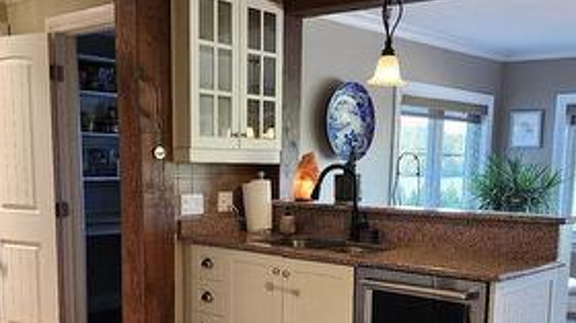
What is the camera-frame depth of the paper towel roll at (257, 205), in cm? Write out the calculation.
Opposite edges: (256, 178), (260, 232)
Physical size across the line of sight ≈ 31.3 cm
Apparent size = √((260 - 256)² + (232 - 178)²) = 54 px
Focal length ≈ 680 px
Distance from the camera = focal length · physical size / apparent size = 680 · 31.3 / 54 = 394.1 cm
